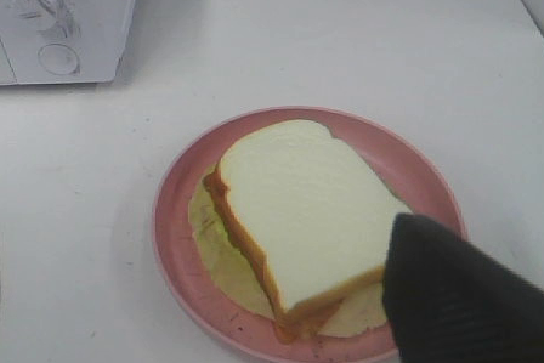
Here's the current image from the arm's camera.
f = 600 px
After a forward step of 70 cm, would the gripper's fingertips sit short of the pink plate located at (401, 166)?
(a) Yes
(b) No
b
If the round button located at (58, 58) were slid to the pink plate located at (401, 166), which way would it move in the image, down or up?
(a) down
(b) up
a
in the photo, which way should the gripper shift sideways to get in line with the pink plate located at (401, 166)?
(a) right
(b) left
a
